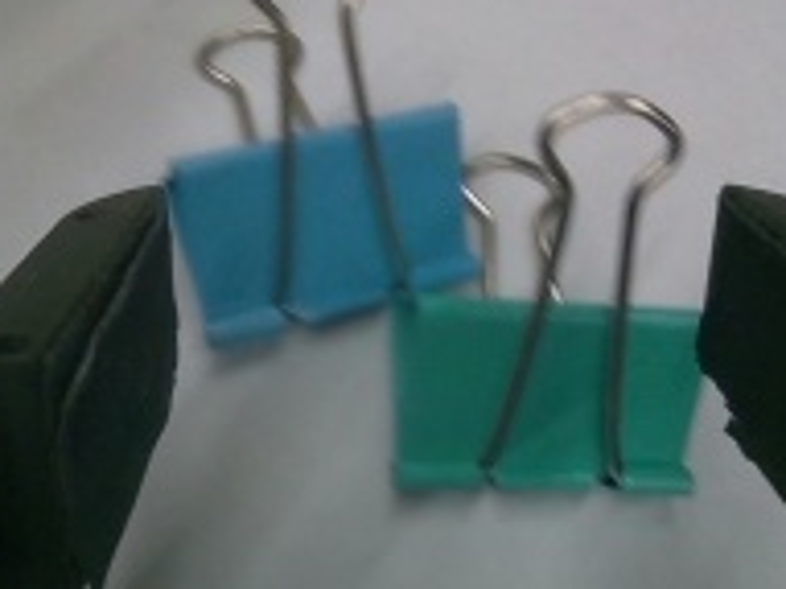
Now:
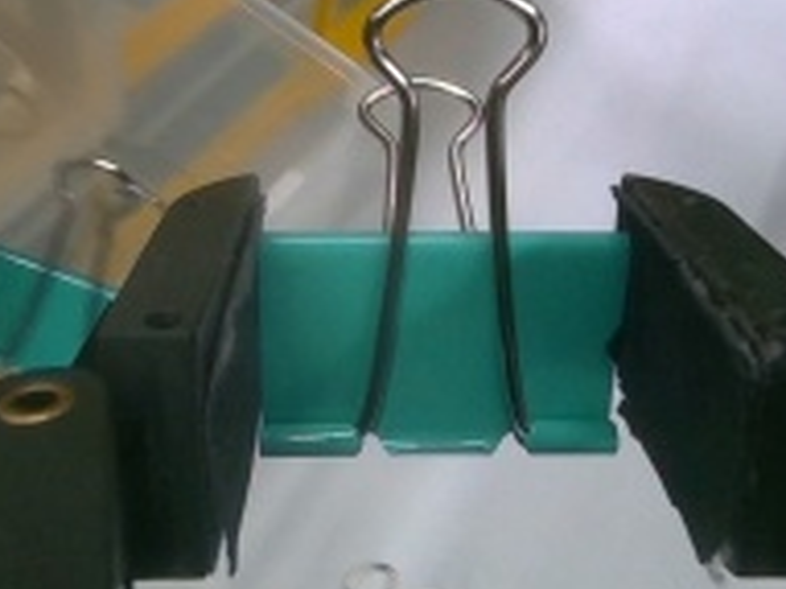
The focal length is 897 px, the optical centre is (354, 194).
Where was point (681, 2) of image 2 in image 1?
out of view
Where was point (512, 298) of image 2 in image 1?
moved
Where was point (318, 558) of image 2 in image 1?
[155, 8]
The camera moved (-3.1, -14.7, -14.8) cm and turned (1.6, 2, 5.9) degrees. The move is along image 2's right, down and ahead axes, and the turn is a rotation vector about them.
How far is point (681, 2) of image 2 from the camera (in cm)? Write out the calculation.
Same point in image 1: out of view, so can't triangulate
Estimated depth: about 46.6 cm
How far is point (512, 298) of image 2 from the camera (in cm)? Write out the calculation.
Same point in image 1: it moved, so can't triangulate
Estimated depth: about 8.9 cm
